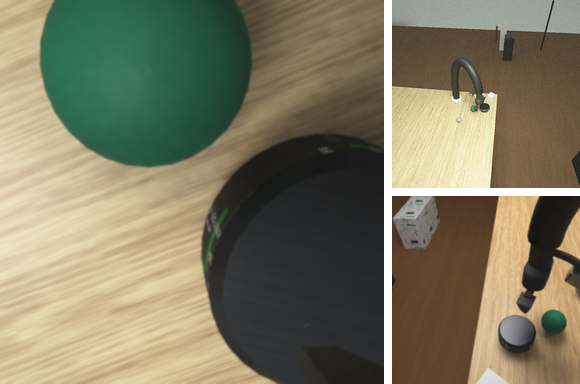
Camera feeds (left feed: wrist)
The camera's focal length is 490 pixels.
Is the gripper going to be short of the can even after moving 2.8 in in the direction it points?
no
Is 3.2 in more than the distance from the fingertips to the ball?
yes
L/R offset to the can from the tips? [inches] Roughly is fine. Digits only. Count right as positive.
+2
